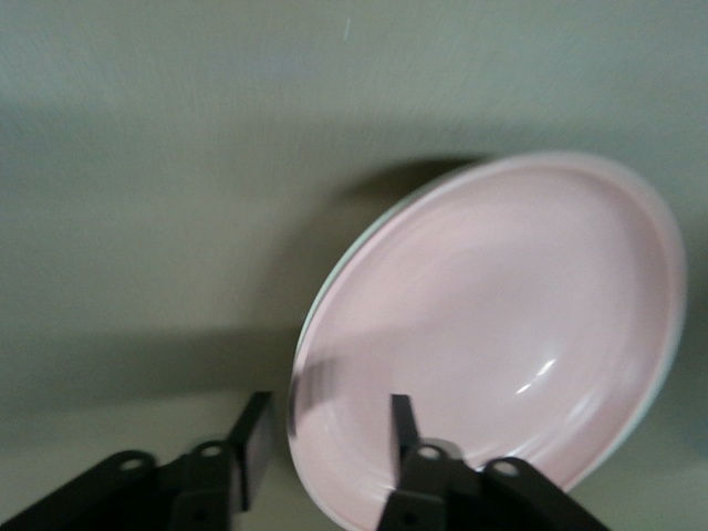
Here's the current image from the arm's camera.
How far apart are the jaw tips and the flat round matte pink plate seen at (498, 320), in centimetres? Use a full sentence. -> The Euclidean distance from the gripper fingertips to the flat round matte pink plate seen at (498, 320) is 9.0 centimetres.
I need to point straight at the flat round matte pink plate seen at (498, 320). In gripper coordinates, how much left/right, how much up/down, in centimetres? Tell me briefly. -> You'd move 7.5 centimetres to the right and 3.6 centimetres up.
